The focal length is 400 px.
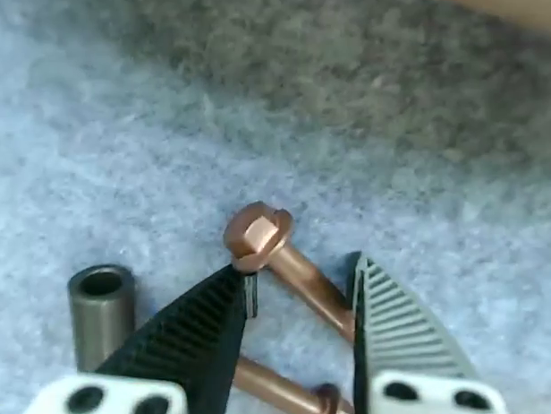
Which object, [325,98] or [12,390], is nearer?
[325,98]

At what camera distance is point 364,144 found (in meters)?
0.102

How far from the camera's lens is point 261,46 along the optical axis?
0.304 feet

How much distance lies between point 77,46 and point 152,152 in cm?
2.9

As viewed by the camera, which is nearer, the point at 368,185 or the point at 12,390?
the point at 368,185

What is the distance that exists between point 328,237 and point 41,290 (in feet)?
0.294

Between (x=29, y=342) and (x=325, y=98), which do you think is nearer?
(x=325, y=98)

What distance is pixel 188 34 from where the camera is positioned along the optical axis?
0.092 m

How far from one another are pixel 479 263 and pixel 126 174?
0.332 ft

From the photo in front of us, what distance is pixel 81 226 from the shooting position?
0.115 metres

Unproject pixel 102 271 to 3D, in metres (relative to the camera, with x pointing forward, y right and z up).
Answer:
(0.117, -0.050, -0.018)

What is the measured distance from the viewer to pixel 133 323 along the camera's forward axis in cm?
11.8

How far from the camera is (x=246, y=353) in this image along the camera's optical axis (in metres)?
0.134

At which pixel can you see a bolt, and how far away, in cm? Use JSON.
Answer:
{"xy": [258, 234], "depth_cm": 10.2}

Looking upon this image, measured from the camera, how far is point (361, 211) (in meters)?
0.110

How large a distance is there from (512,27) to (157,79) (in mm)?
81

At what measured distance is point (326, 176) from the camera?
0.106 metres

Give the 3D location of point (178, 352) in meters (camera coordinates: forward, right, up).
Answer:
(0.088, -0.021, -0.032)
